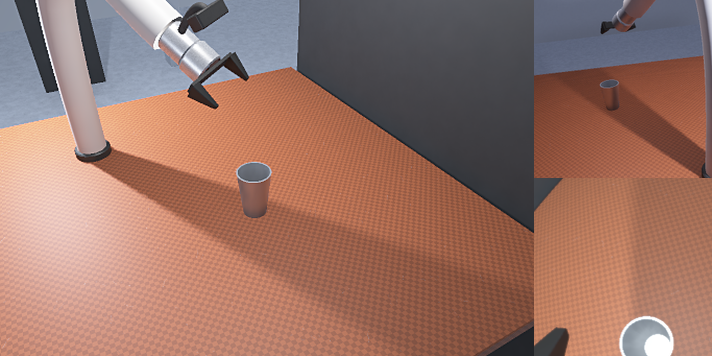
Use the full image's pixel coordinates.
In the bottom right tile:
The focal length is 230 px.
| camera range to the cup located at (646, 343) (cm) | 40 |
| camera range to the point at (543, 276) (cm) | 52 |
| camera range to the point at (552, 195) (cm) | 63 |
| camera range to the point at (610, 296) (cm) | 46 |
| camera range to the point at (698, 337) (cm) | 38 |
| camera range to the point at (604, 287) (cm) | 47 |
